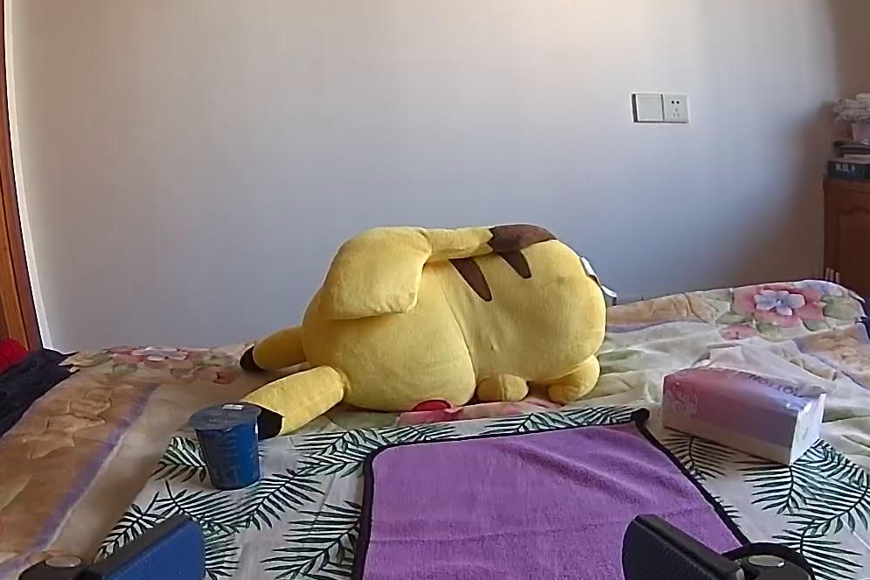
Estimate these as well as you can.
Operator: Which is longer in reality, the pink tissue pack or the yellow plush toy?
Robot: The yellow plush toy
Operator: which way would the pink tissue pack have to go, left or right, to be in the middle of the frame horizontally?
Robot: Left
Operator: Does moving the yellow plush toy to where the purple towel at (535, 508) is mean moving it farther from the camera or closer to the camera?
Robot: Closer
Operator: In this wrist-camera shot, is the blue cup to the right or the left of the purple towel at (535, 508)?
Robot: Left
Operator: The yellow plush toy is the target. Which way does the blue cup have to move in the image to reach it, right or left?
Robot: Right
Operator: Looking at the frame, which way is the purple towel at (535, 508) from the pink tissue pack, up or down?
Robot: Down
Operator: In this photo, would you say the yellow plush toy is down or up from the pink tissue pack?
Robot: Up
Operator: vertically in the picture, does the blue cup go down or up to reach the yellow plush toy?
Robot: Up
